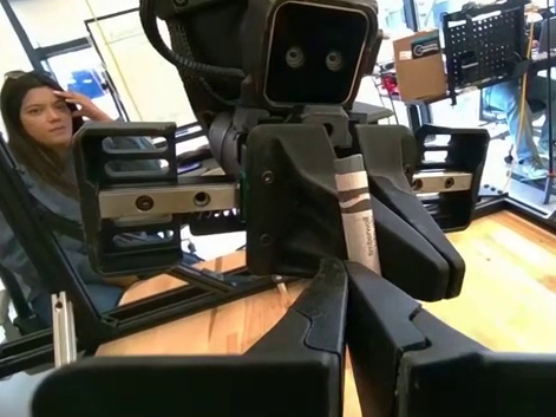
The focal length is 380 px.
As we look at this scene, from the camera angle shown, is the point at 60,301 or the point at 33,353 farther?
the point at 33,353

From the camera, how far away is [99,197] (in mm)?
148

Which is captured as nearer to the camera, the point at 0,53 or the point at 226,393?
the point at 226,393

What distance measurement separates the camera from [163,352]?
1.849ft

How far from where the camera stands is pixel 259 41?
0.16 meters

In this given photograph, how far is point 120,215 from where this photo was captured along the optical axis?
0.15 metres

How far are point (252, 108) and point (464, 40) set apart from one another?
6.205 ft

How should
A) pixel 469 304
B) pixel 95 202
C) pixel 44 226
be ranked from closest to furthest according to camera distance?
pixel 95 202 → pixel 469 304 → pixel 44 226

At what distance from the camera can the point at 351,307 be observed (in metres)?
0.09

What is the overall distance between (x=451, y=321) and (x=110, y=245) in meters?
0.41

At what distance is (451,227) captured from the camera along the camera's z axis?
19.8 centimetres

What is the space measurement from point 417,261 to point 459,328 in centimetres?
36.4

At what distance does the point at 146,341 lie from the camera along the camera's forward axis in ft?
1.96

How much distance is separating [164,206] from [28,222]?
0.49 m

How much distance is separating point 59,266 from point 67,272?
0.01 metres

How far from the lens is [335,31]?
0.17m

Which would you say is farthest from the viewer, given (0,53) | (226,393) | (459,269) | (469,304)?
(0,53)

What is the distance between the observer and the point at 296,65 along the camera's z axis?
0.564 ft

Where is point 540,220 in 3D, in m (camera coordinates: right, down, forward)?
(0.402, 0.018, 0.548)

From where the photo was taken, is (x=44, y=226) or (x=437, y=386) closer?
(x=437, y=386)

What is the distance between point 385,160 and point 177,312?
1.794ft

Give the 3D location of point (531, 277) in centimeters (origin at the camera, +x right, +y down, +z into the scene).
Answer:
(32.5, 8.8, 45.8)

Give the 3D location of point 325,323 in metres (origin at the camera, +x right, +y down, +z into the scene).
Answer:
(0.008, 0.020, 0.067)
